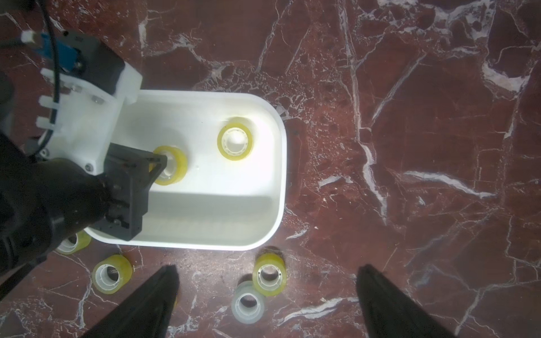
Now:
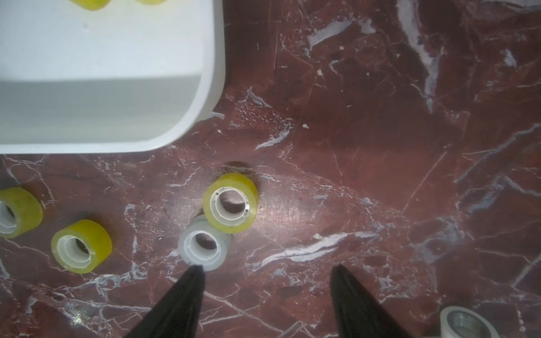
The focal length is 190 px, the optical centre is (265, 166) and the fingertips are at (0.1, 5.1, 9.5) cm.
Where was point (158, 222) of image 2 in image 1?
[214, 285]
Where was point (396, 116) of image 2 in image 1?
[367, 225]
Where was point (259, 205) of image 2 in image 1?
[286, 276]
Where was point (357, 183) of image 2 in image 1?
[347, 264]
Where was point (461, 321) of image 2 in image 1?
out of view
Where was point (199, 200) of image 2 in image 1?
[246, 270]
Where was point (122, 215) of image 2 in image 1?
[190, 279]
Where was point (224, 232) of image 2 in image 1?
[263, 295]
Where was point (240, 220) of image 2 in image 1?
[275, 286]
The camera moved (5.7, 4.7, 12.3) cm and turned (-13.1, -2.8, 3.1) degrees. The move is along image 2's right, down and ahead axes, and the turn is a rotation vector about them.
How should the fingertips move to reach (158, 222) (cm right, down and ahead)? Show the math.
Match in image 1: (214, 285)
Lens distortion: small
With the camera's turn undone = (214, 285) rotated by (13.1, 2.8, -3.1) degrees = (233, 232)
Parallax in x = 233 - 158 = 75 px
Pixels from centre = 233 - 265 = -32 px
Depth = (focal length · move right - pixels from centre · move ahead) / parallax = (190 · 5.7 - (-32) · 12.3) / 75 = (1083 - (-393.6)) / 75 = 1476.6 / 75 = 19.7 cm
Right of the camera ≈ -11.2 cm
Down from the camera ≈ 5.4 cm
Offset = (right, down, depth) - fingertips = (-11.2, 5.4, 19.7) - (0.1, 5.1, 9.5) = (-11.3, 0.3, 10.2) cm
Between the fingers? no
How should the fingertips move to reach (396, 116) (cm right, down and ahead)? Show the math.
Match in image 1: (367, 225)
Lens distortion: small, but non-square pixels can throw off triangulation
Estimated depth ≈ 15.6 cm
Right of the camera ≈ 10.8 cm
Down from the camera ≈ -3.9 cm
Offset = (right, down, depth) - fingertips = (10.8, -3.9, 15.6) - (0.1, 5.1, 9.5) = (10.7, -9.0, 6.1) cm
Between the fingers? no
